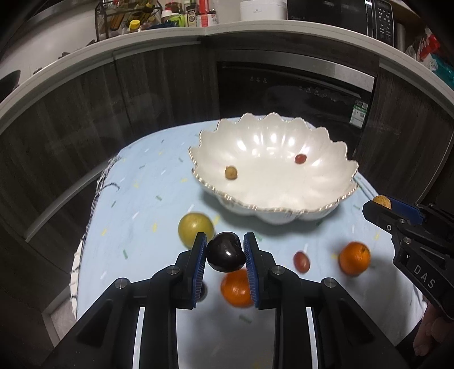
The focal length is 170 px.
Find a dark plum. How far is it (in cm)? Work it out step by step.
Pixel: (225, 253)
Endpoints: (217, 234), (231, 272)
Apparent size = sqrt((231 - 217)^2 + (272 - 234)^2) = 40 px
Physical size: about 2.7 cm
Distance = focal length * physical size / apparent size = 170 * 2.7 / 40 = 11.5 cm
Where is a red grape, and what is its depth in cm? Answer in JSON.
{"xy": [301, 260], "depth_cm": 18.8}
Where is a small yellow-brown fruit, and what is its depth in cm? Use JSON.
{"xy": [231, 172], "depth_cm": 30.0}
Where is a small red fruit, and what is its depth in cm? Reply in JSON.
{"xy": [300, 158], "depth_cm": 32.6}
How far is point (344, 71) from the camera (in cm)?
31.4
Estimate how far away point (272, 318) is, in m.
0.154
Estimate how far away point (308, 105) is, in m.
0.474
